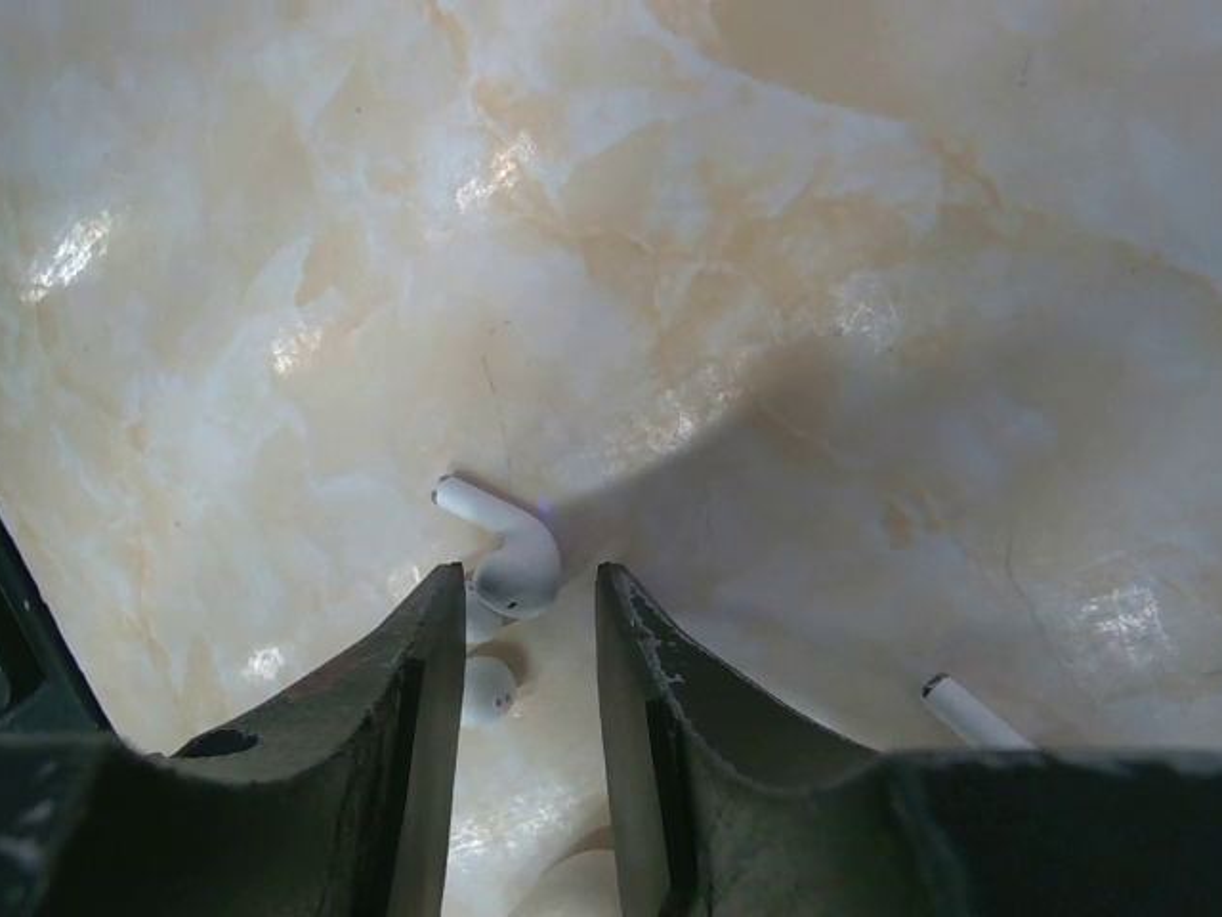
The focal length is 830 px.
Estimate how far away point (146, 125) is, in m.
0.178
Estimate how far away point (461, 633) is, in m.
0.135
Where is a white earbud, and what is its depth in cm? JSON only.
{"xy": [516, 574], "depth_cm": 15.5}
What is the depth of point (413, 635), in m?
0.103
